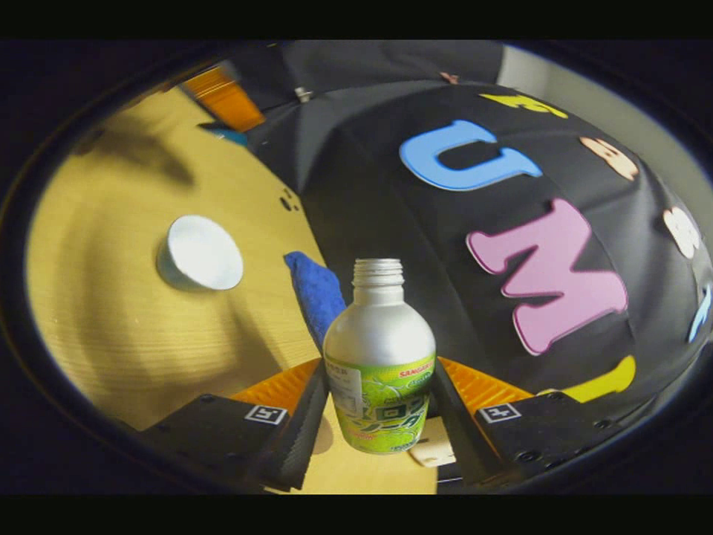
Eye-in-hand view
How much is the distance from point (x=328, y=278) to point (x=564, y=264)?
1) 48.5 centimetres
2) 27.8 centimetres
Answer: 1
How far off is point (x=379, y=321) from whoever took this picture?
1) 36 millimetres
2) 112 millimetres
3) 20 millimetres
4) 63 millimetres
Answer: 2
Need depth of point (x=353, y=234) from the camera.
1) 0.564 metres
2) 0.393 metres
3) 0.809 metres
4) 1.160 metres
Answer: 1
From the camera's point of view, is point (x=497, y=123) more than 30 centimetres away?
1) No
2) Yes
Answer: 2
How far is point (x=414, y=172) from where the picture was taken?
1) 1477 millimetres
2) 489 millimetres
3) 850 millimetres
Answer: 2
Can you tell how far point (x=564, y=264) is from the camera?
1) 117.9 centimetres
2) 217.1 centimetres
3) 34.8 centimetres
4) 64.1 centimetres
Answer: 3
